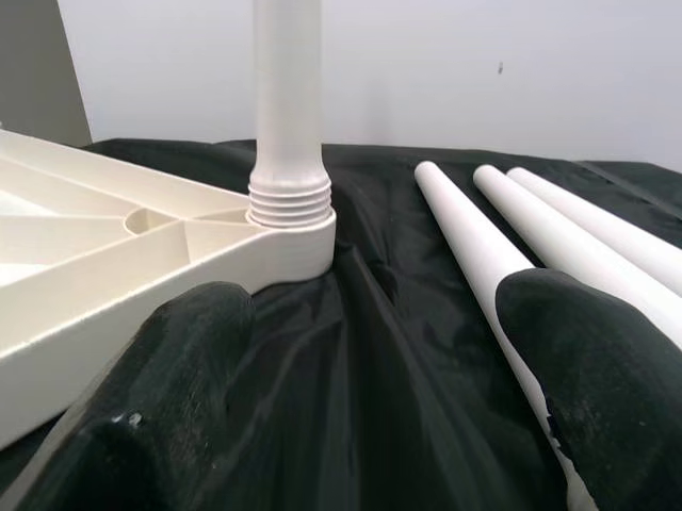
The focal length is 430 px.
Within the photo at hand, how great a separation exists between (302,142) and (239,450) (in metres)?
0.155

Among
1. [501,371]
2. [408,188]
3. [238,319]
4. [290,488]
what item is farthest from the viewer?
[408,188]

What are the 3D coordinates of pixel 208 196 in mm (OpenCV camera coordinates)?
(-88, -35, 288)

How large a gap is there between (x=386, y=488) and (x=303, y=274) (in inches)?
5.35

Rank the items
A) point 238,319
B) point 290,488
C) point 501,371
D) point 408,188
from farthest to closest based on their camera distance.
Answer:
point 408,188 > point 501,371 > point 290,488 > point 238,319

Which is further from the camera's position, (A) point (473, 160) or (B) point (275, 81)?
(A) point (473, 160)

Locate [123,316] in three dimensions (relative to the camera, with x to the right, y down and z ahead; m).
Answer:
(-0.087, 0.028, 0.173)

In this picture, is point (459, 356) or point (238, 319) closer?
point (238, 319)

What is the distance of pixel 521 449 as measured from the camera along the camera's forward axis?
0.148 meters

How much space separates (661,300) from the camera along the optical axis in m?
0.190

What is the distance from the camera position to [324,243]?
0.252m

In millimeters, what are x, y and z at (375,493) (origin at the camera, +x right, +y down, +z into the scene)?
(11, 76, 133)

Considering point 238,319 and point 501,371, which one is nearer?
point 238,319

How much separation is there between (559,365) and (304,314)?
15.6 centimetres

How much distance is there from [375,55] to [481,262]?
0.367 metres

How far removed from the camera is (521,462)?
14.3 cm

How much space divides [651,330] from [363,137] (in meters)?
0.507

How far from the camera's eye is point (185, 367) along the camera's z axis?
0.212ft

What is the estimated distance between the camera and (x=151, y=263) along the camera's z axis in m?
0.236

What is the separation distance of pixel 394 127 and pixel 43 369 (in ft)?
1.555

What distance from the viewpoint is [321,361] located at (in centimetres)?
18.7

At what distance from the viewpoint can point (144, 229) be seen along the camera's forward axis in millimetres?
268

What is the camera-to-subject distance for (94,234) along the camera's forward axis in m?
0.261
